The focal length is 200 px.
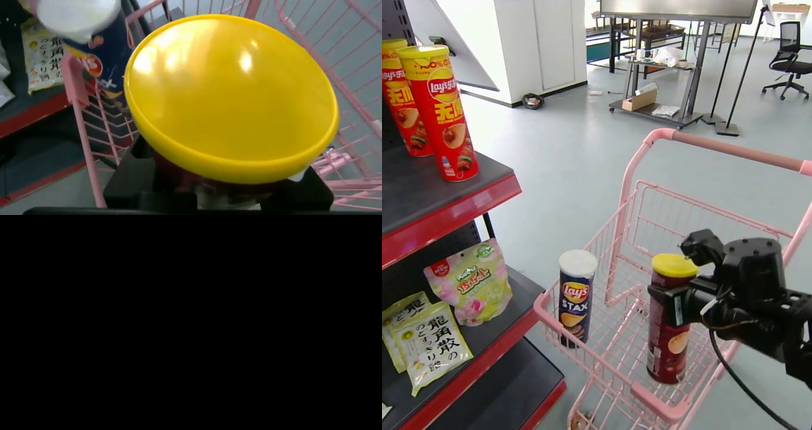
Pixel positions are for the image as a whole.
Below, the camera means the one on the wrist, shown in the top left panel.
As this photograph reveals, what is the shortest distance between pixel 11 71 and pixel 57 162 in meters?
0.49

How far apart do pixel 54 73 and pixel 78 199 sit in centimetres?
67.0

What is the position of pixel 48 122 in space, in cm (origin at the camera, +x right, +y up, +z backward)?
(-67.4, -6.7, -93.1)

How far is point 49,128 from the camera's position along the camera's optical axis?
3.026 ft

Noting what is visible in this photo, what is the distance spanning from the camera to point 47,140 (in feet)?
2.98

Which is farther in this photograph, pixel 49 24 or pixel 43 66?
pixel 43 66

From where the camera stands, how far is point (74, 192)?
916 mm

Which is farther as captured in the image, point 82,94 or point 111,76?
point 82,94

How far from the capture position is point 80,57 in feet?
0.63

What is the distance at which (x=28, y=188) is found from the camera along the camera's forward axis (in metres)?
0.89

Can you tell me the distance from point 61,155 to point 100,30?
3.034 feet

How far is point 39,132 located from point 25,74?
19.74 inches

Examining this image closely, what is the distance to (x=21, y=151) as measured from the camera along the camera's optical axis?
914mm

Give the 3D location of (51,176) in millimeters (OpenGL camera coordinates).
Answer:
(-624, -307, -881)

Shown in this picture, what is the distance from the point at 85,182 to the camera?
3.025ft

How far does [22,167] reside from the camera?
0.90 meters

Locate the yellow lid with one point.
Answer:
[233, 96]

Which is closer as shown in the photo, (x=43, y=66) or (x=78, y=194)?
(x=43, y=66)
